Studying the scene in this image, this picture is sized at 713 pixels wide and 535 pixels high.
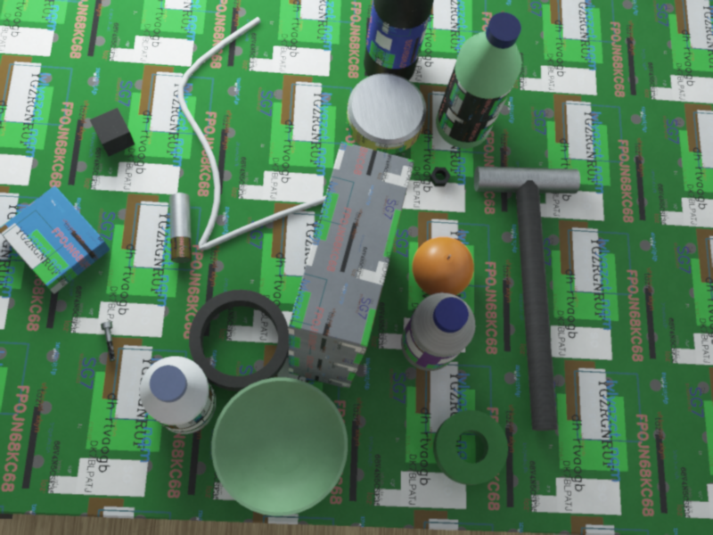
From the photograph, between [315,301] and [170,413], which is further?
[170,413]

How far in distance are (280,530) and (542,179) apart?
95.5 centimetres

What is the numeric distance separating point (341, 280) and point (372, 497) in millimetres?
265

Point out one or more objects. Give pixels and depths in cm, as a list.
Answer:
- bottle (438, 332): 74.0 cm
- hammer (533, 272): 85.1 cm
- nut (439, 171): 89.8 cm
- bowl (279, 446): 80.0 cm

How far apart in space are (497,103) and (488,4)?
0.686 ft

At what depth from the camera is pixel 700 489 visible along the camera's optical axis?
824 mm

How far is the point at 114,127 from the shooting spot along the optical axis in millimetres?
856

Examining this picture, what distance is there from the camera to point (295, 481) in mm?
790

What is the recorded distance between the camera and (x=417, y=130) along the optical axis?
2.892 ft

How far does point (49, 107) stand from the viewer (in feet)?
2.925

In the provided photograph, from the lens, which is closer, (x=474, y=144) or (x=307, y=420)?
(x=307, y=420)

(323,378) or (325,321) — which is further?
(323,378)

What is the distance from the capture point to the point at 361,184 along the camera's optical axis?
0.666 meters

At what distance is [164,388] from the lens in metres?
0.688

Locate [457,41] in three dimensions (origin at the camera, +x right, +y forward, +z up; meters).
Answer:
(0.117, 0.955, 0.262)

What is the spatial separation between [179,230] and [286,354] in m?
0.169

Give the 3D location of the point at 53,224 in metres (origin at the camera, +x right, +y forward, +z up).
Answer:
(-0.303, 0.825, 0.043)

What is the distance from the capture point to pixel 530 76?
94.9 centimetres
